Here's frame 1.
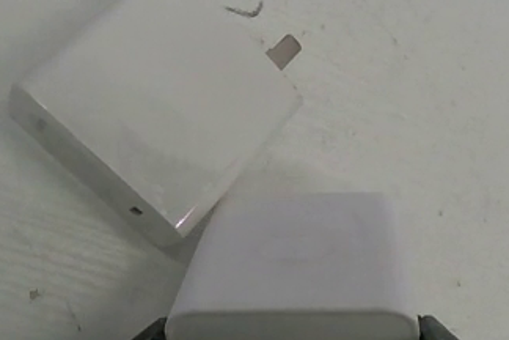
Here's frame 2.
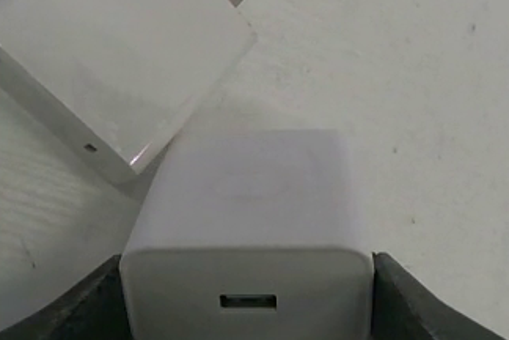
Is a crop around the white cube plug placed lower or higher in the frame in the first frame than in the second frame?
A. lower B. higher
A
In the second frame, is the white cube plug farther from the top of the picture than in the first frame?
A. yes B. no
B
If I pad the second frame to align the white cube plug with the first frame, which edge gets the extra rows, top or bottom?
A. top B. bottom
A
